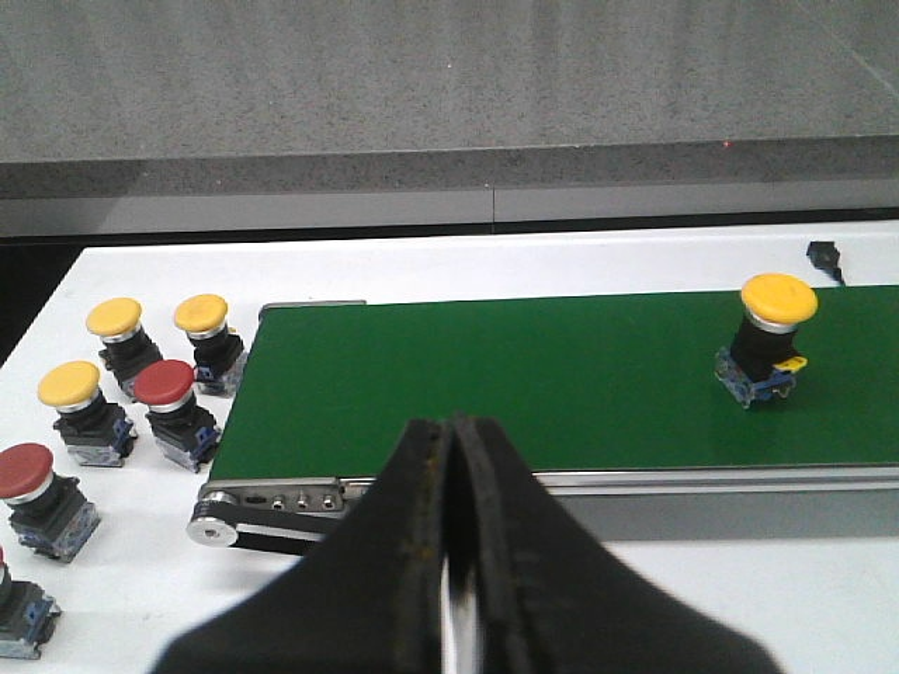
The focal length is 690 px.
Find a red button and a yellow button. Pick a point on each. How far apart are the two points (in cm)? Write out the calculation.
Red button: at (163, 382), depth ≈ 44.5 cm
Yellow button: at (778, 298), depth ≈ 37.8 cm
Offset across the image ≈ 36.7 cm
Depth offset = 44.5 - 37.8 = 6.7 cm
Total distance = √(offset across the image² + depth offset²) = √(36.7² + 6.7²) = 37.3 cm
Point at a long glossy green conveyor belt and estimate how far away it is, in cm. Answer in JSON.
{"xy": [600, 382], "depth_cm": 43.3}
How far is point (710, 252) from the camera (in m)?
0.637
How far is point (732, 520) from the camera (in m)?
0.434
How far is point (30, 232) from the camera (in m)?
0.700
